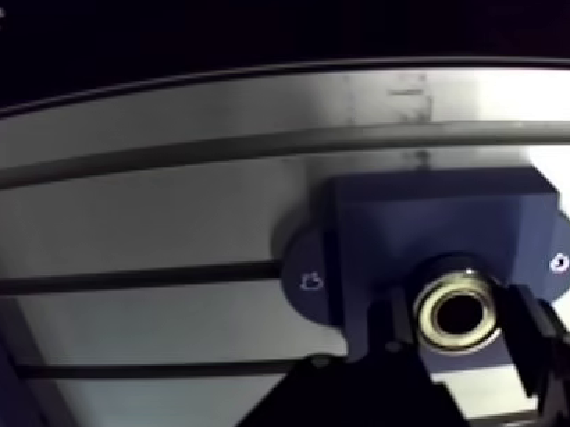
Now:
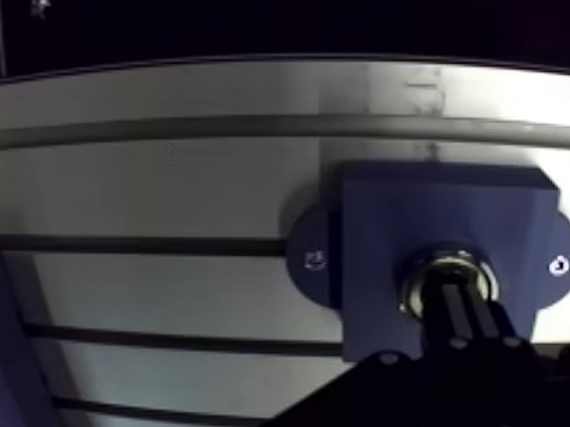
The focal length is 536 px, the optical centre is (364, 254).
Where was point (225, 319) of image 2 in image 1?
[223, 344]
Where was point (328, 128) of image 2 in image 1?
[313, 143]
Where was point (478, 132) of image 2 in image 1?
[469, 134]
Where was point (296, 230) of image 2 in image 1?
[290, 251]
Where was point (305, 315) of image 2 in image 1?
[305, 334]
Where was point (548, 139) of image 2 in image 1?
[540, 135]
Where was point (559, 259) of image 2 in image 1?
[559, 256]
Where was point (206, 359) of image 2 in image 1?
[207, 384]
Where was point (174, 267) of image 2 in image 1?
[165, 298]
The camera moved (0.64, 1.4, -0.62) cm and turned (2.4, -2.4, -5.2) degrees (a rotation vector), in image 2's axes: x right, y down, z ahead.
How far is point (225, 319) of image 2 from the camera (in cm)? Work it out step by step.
In image 1: (223, 344)
Lens distortion: small
With the camera's turn undone = (223, 344) rotated by (-2.4, 2.4, 5.2) degrees = (237, 354)
Disparity in y = 354 − 319 = 35 px
Pixels from centre = 354 − 254 = 100 px
Depth = (focal length × move down − pixels from centre × move ahead) ÷ disparity = (536 × 1.4 − 100 × (-0.62)) ÷ 35 = (750.4 − (-62)) ÷ 35 = 812.4 ÷ 35 = 23.2 cm
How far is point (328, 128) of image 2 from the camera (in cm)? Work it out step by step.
In image 1: (313, 143)
Lens distortion: small
With the camera's turn undone = (313, 143) rotated by (-2.4, 2.4, 5.2) degrees = (345, 163)
Disparity in y = 163 − 128 = 35 px
Pixels from centre = 163 − 254 = -91 px
Depth = (focal length × move down − pixels from centre × move ahead) ÷ disparity = (536 × 1.4 − (-91) × (-0.62)) ÷ 35 = (750.4 − 56.42) ÷ 35 = 693.98 ÷ 35 = 19.8 cm
